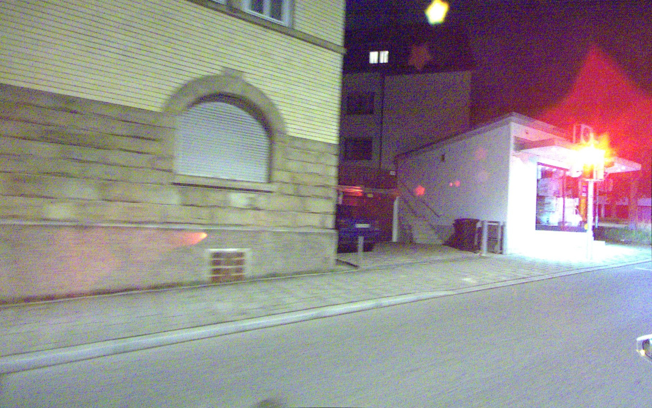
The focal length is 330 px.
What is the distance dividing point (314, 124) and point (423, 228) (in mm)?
8969

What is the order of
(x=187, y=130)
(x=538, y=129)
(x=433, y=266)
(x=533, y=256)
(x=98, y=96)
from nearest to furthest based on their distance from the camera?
(x=98, y=96), (x=187, y=130), (x=433, y=266), (x=533, y=256), (x=538, y=129)

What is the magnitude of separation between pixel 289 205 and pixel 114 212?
296 centimetres

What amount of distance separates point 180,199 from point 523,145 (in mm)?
9914

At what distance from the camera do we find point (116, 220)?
17.1ft

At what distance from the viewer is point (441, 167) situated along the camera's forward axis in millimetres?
14057

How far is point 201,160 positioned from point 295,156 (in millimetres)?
1796

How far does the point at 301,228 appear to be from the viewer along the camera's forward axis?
6778 mm

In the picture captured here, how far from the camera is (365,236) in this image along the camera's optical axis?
9.89 m

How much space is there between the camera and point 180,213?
5636 mm

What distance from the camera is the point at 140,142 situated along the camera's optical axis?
532 centimetres

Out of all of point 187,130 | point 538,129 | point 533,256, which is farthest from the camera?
point 538,129

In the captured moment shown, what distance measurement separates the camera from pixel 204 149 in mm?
6057

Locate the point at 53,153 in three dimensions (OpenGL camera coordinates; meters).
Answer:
(-3.95, 0.73, -4.81)

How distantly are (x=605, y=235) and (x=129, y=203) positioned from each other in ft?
66.8

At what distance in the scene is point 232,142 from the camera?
6.33m

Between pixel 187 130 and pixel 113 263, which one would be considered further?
pixel 187 130

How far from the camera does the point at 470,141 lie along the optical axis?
12.3 metres

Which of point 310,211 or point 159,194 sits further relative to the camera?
point 310,211

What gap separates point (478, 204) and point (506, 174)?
1510mm

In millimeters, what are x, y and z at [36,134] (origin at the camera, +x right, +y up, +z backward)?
(-4128, 975, -4719)

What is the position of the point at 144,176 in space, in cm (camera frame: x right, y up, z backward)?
(-297, 46, -539)
